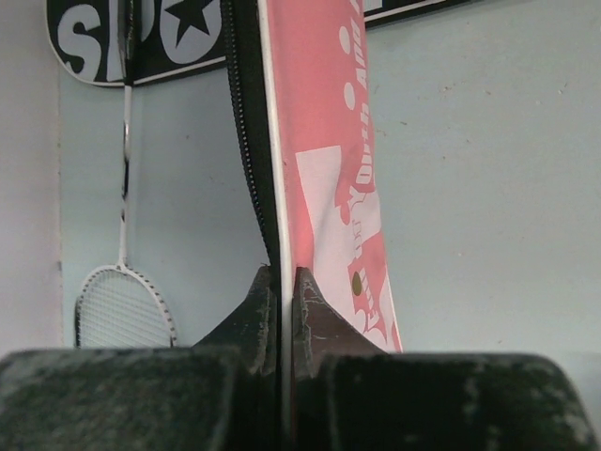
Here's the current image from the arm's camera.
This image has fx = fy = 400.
**Question:** The spot at (576, 211) — depth? [cm] Answer in JSON.
**Answer:** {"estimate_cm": 26.6}

**Question:** Find the distance between the spot at (211, 51) and the camera. [cm] Answer in JSON.
**Answer:** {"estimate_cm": 39.7}

**Question:** Does the spot at (295, 90) sit beyond the 30 cm mark from the camera? Answer in JSON.
**Answer:** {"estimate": false}

**Question:** what is distance of the spot at (110, 106) to the camera
[cm] Answer in JSON.
**Answer:** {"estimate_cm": 49.5}

